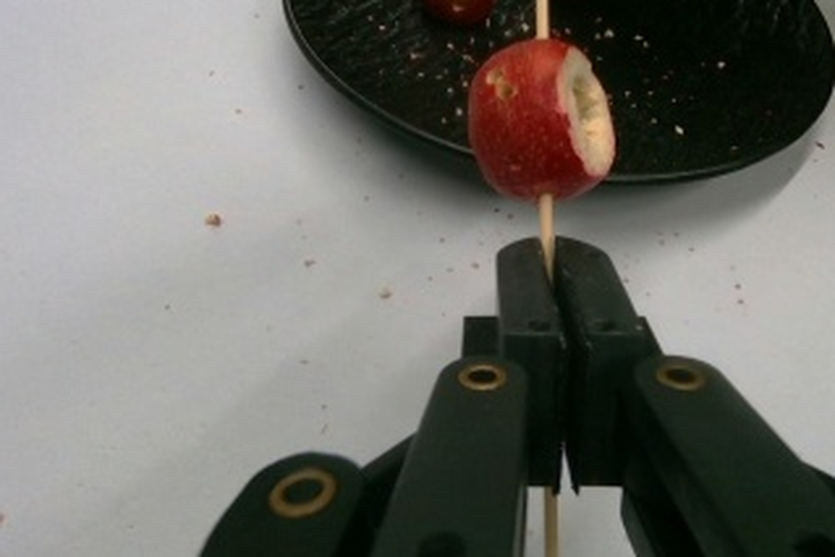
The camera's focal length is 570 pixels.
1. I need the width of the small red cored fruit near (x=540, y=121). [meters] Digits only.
0.022
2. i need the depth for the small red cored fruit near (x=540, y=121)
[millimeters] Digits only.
83
